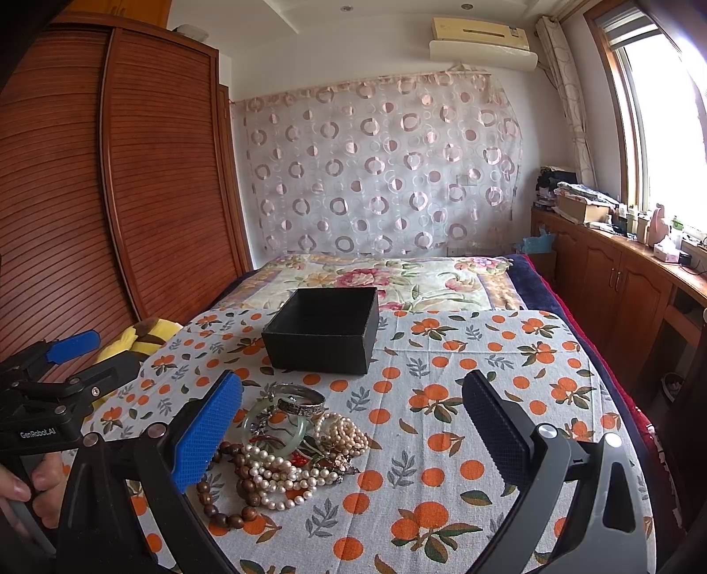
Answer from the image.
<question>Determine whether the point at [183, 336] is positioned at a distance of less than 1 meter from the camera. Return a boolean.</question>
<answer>true</answer>
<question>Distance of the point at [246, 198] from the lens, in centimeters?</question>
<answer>Depth: 221.1 centimeters.</answer>
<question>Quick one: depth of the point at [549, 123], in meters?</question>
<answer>Looks like 1.429 meters.</answer>
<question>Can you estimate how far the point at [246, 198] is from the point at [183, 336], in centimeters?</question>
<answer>It comes to 211.4 centimeters.</answer>
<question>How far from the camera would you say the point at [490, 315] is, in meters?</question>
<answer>Roughly 0.386 meters from the viewpoint.</answer>
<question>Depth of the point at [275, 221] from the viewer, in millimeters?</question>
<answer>Around 2272 millimeters.</answer>
